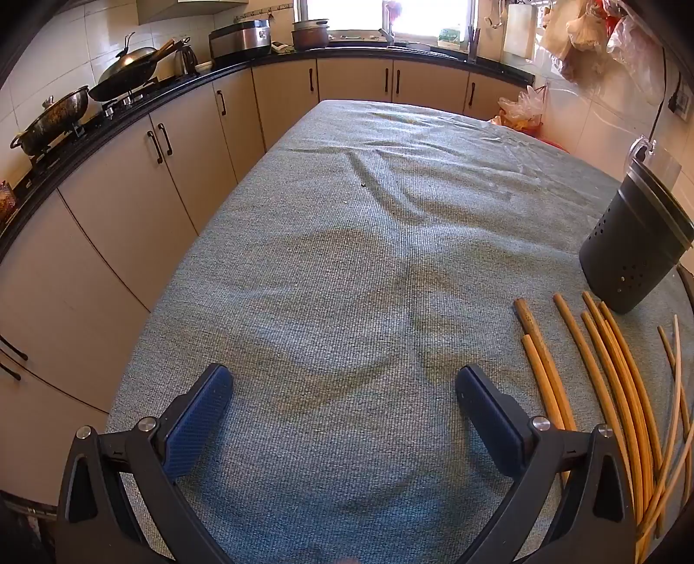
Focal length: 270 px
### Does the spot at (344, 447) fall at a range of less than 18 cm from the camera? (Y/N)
Y

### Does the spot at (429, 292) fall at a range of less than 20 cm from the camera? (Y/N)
Y

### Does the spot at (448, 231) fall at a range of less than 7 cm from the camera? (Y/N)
N

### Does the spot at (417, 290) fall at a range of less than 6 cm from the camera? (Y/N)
N

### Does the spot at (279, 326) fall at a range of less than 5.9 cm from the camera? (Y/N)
N

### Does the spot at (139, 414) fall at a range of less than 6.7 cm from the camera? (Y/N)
N

